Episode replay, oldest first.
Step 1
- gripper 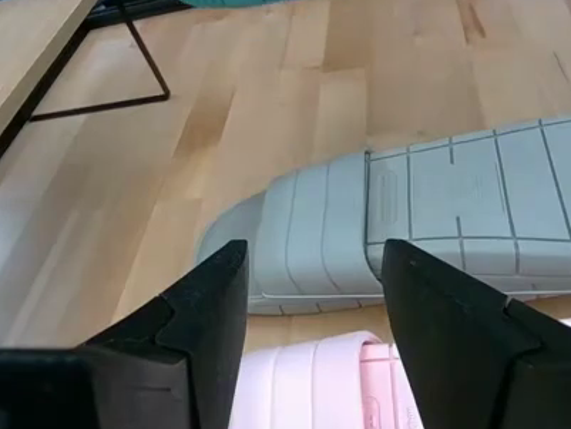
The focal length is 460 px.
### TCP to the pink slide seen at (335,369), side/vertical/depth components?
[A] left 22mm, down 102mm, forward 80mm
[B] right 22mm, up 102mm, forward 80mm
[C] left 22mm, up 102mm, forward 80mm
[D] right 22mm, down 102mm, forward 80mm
D

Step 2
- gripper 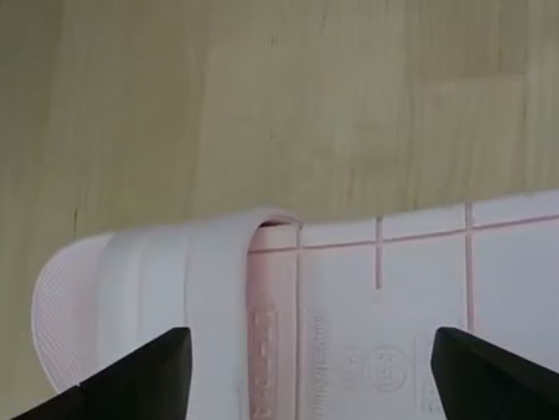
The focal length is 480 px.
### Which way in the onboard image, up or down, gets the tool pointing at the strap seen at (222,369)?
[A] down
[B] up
A

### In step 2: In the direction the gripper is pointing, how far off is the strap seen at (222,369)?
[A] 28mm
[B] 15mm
A

